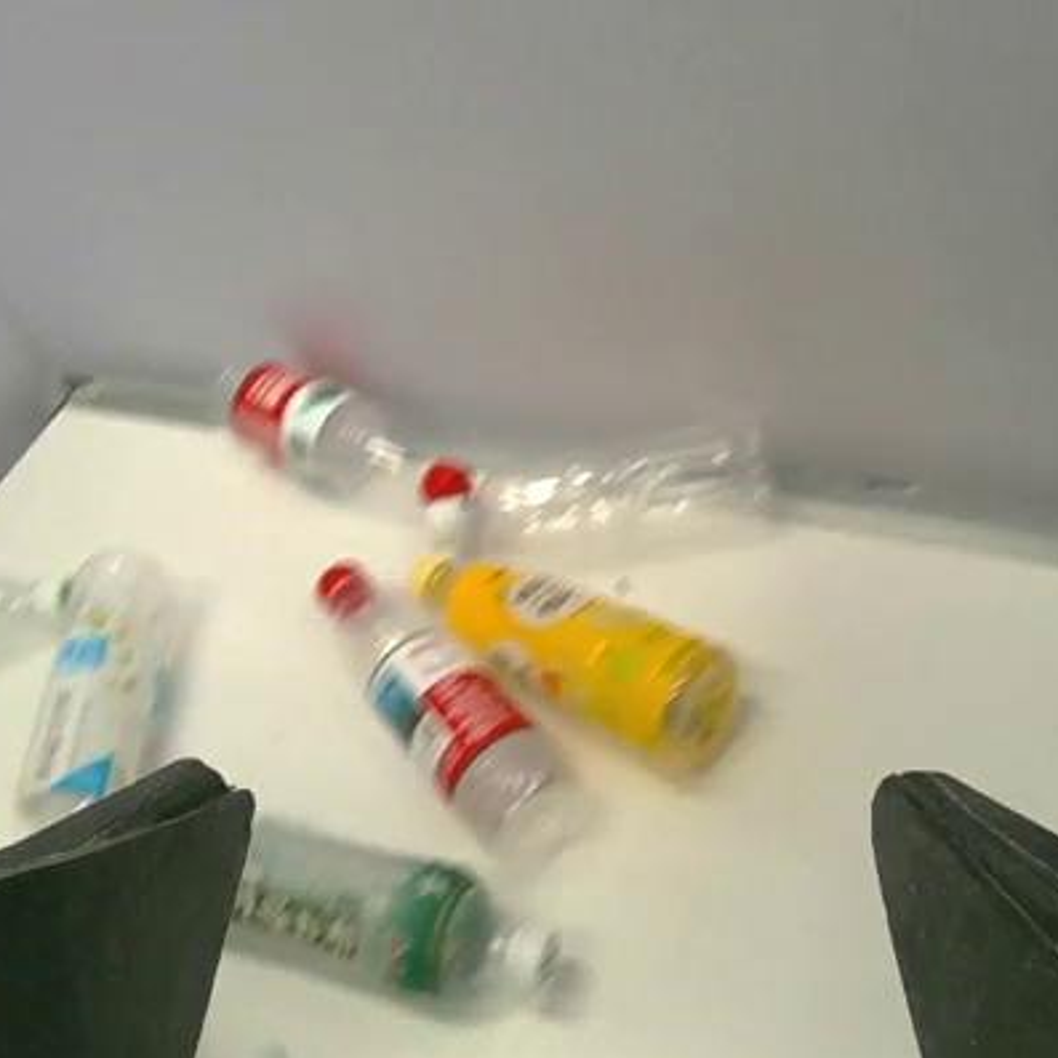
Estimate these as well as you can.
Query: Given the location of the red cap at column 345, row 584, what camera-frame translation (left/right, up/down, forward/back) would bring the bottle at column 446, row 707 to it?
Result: Left by 73 mm, up by 68 mm, forward by 100 mm
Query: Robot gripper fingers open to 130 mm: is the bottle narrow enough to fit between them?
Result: Yes
